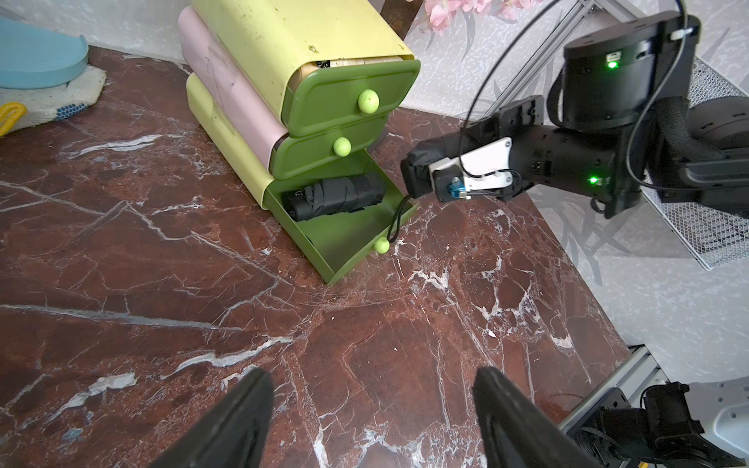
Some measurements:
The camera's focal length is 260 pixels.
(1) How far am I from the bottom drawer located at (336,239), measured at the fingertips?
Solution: roughly 0.324 m
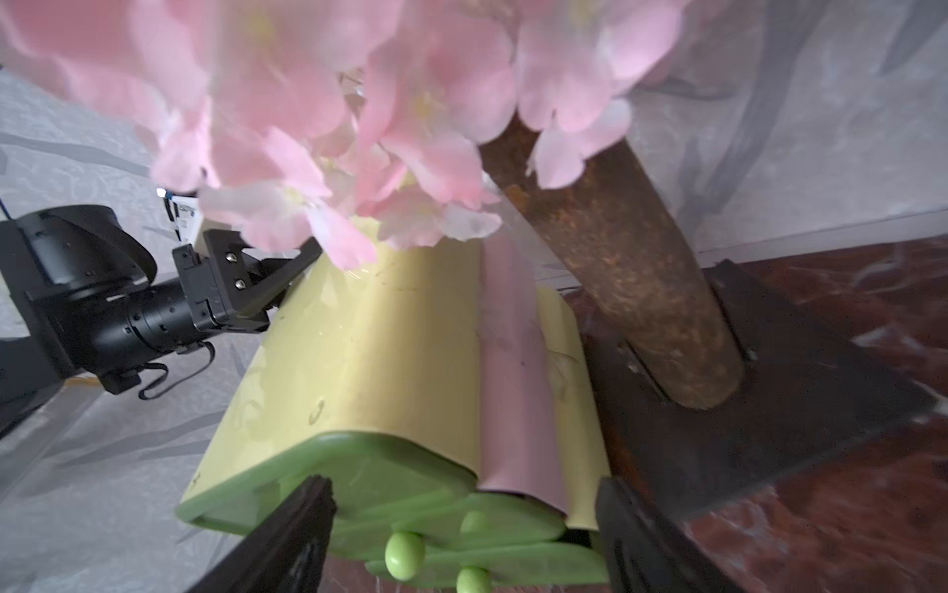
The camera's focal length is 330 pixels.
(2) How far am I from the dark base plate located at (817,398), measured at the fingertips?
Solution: roughly 0.230 m
